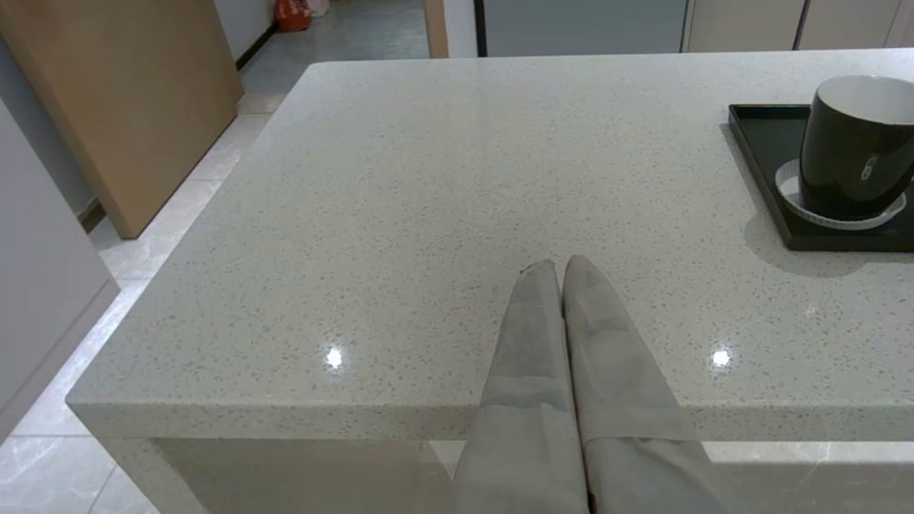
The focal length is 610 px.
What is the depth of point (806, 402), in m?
0.37
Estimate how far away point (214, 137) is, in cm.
244.1
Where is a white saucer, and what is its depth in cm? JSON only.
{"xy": [797, 203], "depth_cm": 50.3}
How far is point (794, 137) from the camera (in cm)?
60.9
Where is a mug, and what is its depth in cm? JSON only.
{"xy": [876, 118], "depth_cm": 44.7}
